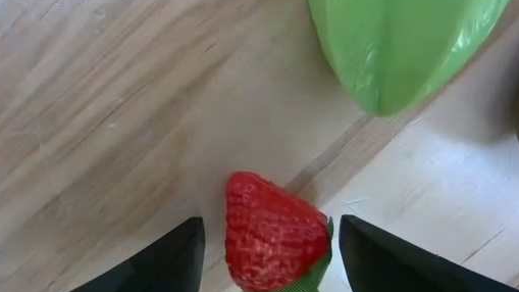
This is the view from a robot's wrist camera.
distance from fingertips to the strawberry at (268, 235): 0.7 in
